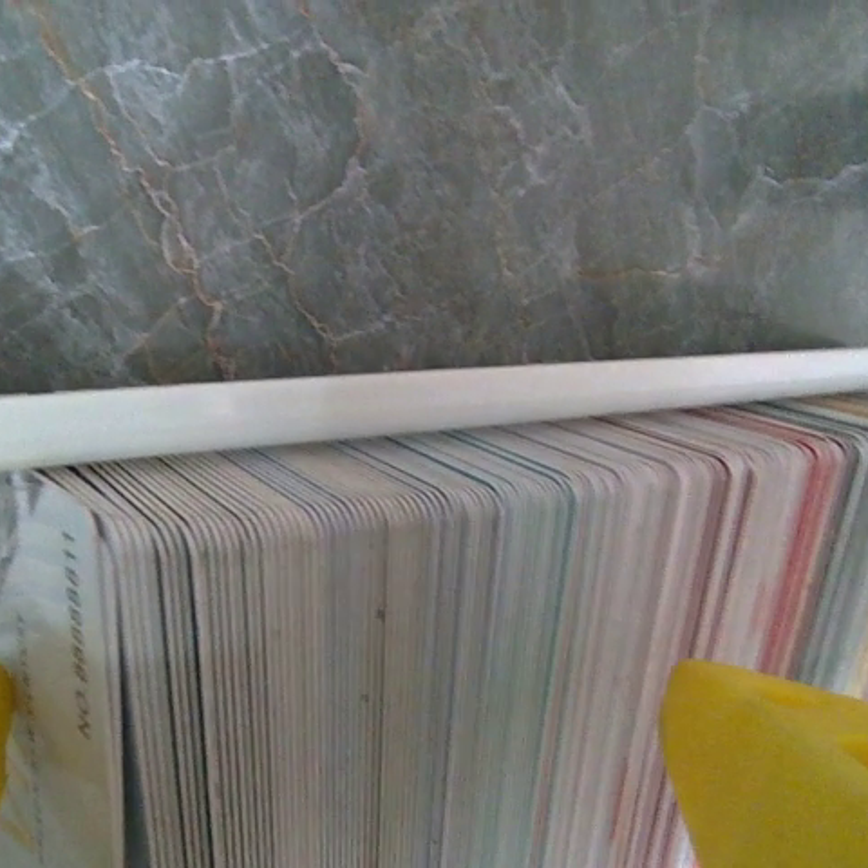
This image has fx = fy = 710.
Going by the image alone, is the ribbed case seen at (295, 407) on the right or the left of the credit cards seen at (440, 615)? Left.
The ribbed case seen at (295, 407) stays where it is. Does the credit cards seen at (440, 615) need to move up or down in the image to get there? Up.
